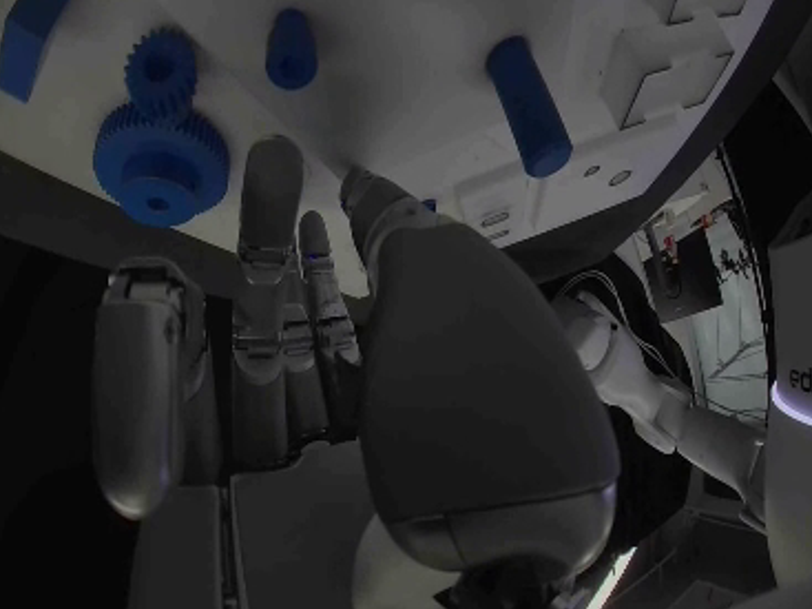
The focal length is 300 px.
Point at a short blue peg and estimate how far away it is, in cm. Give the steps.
Pixel: (290, 49)
Endpoints: (292, 9), (292, 89)
Apparent size = 89 - 9 = 80 px
True size ~ 1.8 cm
Depth = focal length * true size / apparent size = 300 * 1.8 / 80 = 6.8 cm
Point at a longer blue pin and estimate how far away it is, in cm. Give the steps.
Pixel: (529, 105)
Endpoints: (501, 40), (555, 173)
Apparent size = sqrt((555 - 501)**2 + (173 - 40)**2) = 144 px
True size ~ 4.0 cm
Depth = focal length * true size / apparent size = 300 * 4.0 / 144 = 8.3 cm
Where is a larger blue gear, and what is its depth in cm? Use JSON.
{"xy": [158, 160], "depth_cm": 9.3}
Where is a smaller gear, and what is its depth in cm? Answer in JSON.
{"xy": [158, 69], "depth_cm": 7.2}
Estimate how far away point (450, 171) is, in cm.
17.6
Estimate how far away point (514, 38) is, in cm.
8.3
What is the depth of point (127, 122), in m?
0.080
